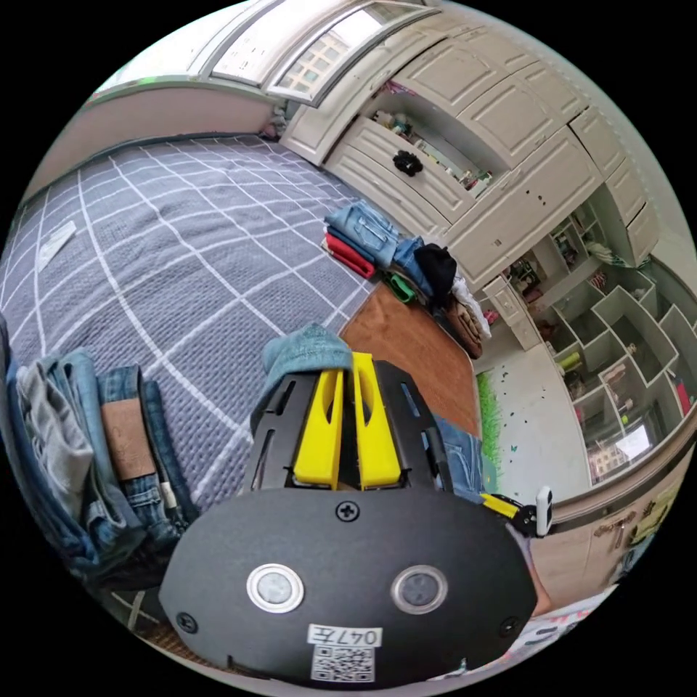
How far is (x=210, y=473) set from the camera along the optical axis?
0.216m

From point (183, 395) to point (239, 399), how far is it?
0.093 meters

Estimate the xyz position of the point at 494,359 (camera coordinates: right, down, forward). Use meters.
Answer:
(1.691, 0.061, 2.072)

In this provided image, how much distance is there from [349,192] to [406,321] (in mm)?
1273

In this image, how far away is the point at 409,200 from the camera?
48.64 inches

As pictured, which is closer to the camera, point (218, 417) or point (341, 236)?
point (218, 417)

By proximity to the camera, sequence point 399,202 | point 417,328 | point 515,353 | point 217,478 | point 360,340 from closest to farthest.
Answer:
point 217,478
point 360,340
point 417,328
point 399,202
point 515,353

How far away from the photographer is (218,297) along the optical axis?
362mm

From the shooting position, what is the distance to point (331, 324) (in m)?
0.523

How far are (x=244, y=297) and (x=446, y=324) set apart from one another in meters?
0.914

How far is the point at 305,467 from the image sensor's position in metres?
0.063

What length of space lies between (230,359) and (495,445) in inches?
77.59

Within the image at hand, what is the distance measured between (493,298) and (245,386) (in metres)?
1.862

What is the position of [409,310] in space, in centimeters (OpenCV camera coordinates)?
(25.2, -18.7, 84.6)

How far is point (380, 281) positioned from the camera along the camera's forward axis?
826 millimetres

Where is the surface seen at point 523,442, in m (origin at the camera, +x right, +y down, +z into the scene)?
(1.388, 0.715, 1.201)

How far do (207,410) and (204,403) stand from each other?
0.042 ft

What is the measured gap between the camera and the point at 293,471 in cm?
6.3

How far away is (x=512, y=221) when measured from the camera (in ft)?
3.404

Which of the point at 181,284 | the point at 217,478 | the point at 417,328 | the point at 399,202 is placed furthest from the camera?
the point at 399,202

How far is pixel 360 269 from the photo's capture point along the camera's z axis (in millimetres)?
757

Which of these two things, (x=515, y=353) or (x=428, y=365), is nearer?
(x=428, y=365)

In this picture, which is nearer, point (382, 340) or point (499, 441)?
point (382, 340)
